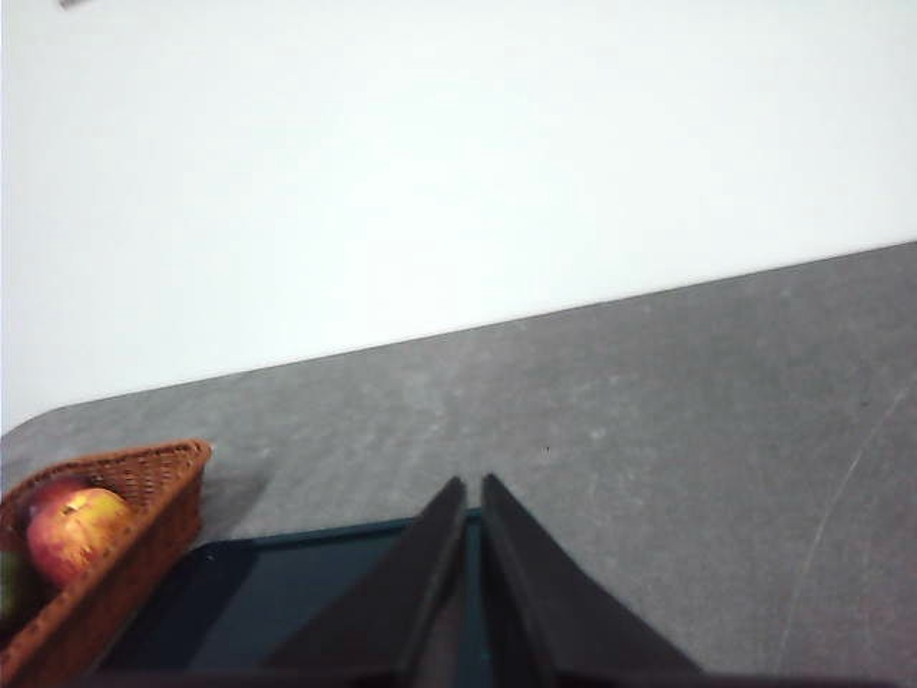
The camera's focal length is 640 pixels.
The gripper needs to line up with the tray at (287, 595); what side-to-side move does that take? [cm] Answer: 12.2 centimetres left
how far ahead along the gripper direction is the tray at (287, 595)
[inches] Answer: 9.4 inches
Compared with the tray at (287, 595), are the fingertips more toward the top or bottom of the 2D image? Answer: top
